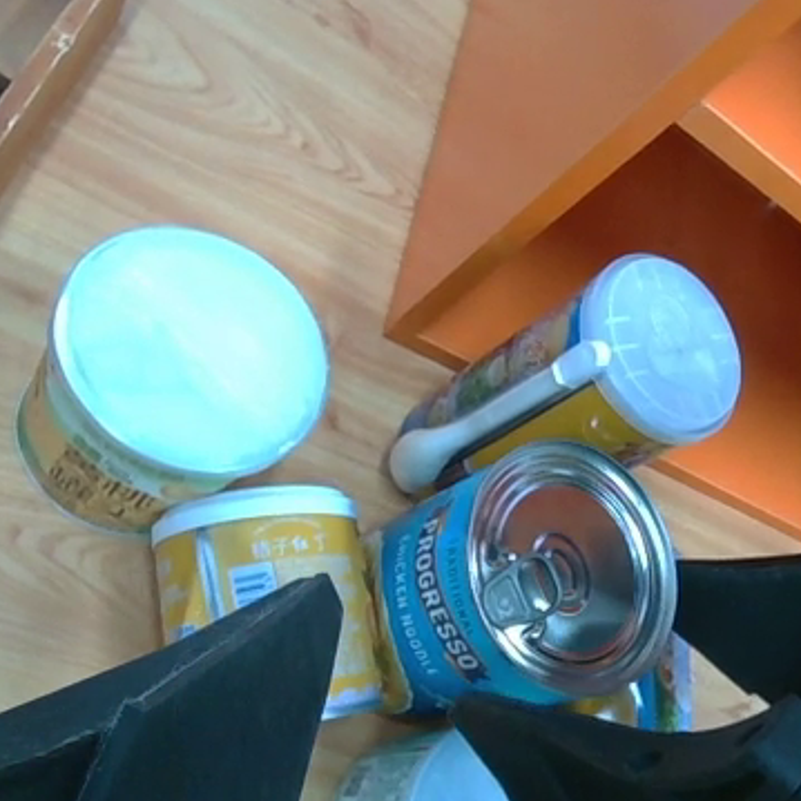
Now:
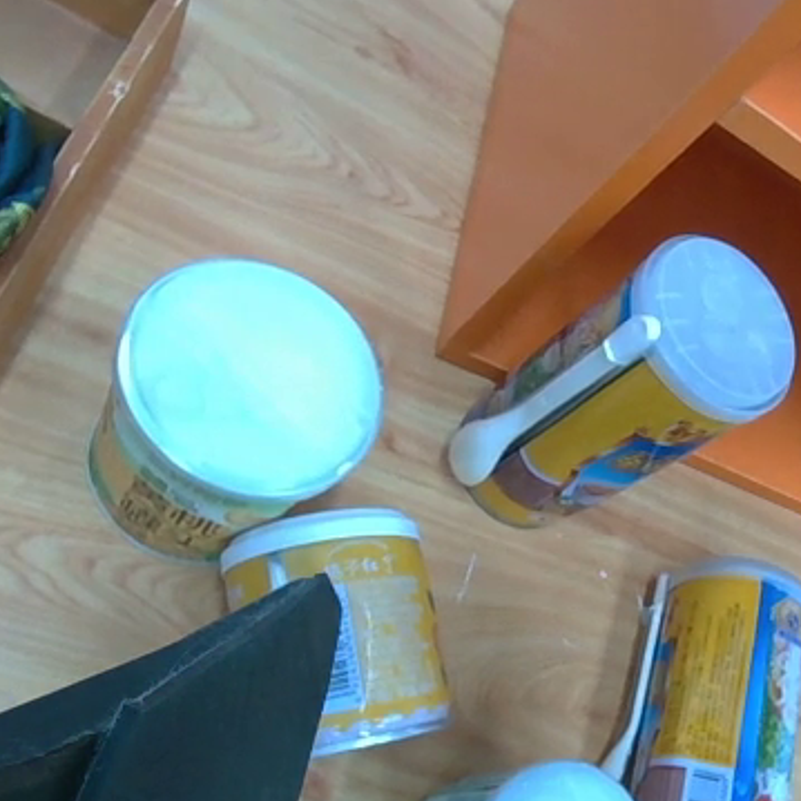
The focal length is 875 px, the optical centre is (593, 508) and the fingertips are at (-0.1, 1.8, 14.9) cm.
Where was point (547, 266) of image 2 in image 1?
[501, 253]
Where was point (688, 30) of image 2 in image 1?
[653, 27]
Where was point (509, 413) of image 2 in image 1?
[453, 425]
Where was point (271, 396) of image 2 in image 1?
[213, 369]
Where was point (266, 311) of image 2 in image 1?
[212, 282]
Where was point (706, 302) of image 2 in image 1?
[654, 324]
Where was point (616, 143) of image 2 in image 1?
[576, 137]
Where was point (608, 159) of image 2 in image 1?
[566, 151]
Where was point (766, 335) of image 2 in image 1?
[713, 354]
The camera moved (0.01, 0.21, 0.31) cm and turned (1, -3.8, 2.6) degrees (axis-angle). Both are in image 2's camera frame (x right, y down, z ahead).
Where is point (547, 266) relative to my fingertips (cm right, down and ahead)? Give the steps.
In image 1: (501, 253)
Lens distortion: small
Without the rotation = (501, 253) rotated by (-1, 3.8, -2.6) degrees = (549, 274)
Disparity in y = 274 - 266 = 8 px, too small to triangulate
Depth ≈ 33.0 cm
Right of the camera = (x - centre x) * depth / focal length = (547 - 593) * 33.0 / 875 = -1.7 cm
Down from the camera = (y - centre y) * depth / focal length = (266 - 508) * 33.0 / 875 = -9.1 cm
From the fingertips = (right, down, depth) - fingertips = (-1.7, -9.1, 33.0) - (-0.1, 1.8, 14.9) = (-1.6, -10.9, 18.1) cm
Between the fingers? no
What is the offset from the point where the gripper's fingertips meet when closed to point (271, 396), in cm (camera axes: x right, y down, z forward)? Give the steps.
In image 1: (213, 369)
Lens distortion: small
Without the rotation = (213, 369) rotated by (-1, 3.8, -2.6) degrees = (276, 404)
Disparity in y = 404 - 396 = 8 px, too small to triangulate
Depth ≈ 25.2 cm
Right of the camera = (x - centre x) * depth / focal length = (271 - 593) * 25.2 / 875 = -9.3 cm
Down from the camera = (y - centre y) * depth / focal length = (396 - 508) * 25.2 / 875 = -3.2 cm
From the fingertips = (right, down, depth) - fingertips = (-9.3, -3.2, 25.2) - (-0.1, 1.8, 14.9) = (-9.2, -5.0, 10.3) cm
Between the fingers? no
